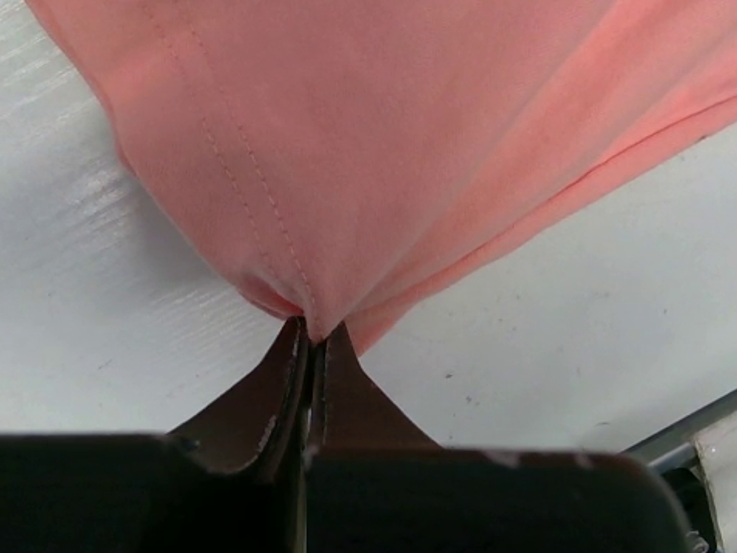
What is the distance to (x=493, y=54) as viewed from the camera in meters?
0.152

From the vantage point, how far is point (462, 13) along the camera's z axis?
14.6cm

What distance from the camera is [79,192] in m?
0.144

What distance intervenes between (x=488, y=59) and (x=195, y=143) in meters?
0.076

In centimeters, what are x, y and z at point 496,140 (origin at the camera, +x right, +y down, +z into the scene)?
(3.4, -3.7, 16.3)

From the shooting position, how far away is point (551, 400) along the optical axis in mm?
232

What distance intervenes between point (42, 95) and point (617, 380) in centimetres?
21.4

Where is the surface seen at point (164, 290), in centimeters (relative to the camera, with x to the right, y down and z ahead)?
(-5.6, 0.4, 16.4)

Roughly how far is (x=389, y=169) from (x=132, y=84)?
0.066m

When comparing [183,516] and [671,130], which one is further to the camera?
[671,130]

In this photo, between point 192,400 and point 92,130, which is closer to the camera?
point 92,130

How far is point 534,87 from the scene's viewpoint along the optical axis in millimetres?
159

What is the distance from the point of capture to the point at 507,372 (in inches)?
8.56

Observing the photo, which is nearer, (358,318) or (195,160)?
(195,160)

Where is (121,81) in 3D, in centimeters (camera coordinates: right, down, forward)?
(-5.6, -4.4, 13.4)

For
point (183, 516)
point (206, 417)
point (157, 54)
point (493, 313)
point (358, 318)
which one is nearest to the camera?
point (183, 516)

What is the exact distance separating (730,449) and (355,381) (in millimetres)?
239

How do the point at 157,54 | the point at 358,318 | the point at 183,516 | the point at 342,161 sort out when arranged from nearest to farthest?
1. the point at 183,516
2. the point at 157,54
3. the point at 342,161
4. the point at 358,318

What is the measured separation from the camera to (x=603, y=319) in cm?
21.7

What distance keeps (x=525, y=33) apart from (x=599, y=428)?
165mm

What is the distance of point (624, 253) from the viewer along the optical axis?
0.669 ft

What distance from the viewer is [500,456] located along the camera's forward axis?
3.4 centimetres

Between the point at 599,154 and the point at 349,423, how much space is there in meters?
0.127
